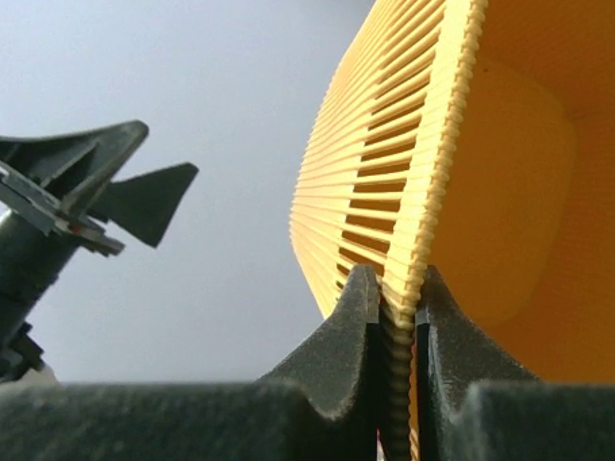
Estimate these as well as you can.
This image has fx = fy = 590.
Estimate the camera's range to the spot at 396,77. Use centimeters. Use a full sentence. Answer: The distance between the lens and the spot at 396,77 is 15.4 centimeters.
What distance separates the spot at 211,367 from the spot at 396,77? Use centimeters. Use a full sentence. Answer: In the real scene, the spot at 211,367 and the spot at 396,77 are separated by 71.9 centimeters, point to point.
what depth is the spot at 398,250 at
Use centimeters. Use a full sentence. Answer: The estimated depth of the spot at 398,250 from the camera is 11.8 centimeters.
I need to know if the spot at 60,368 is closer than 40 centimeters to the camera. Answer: No.
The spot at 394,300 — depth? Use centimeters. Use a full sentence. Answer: The depth of the spot at 394,300 is 11.6 centimeters.
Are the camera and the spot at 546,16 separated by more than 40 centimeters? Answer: No.
